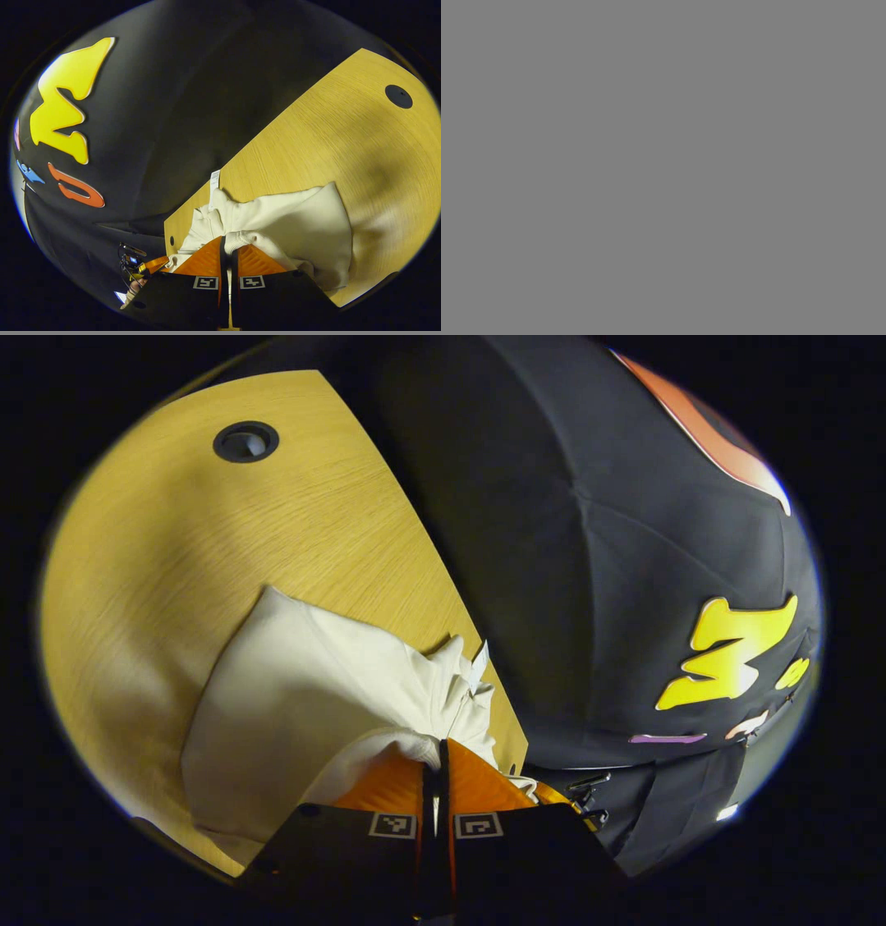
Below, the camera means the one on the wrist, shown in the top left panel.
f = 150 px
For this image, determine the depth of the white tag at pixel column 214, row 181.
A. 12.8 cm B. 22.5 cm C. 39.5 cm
C.

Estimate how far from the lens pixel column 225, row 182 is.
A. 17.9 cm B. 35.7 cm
B.

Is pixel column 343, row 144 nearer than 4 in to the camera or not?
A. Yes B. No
B.

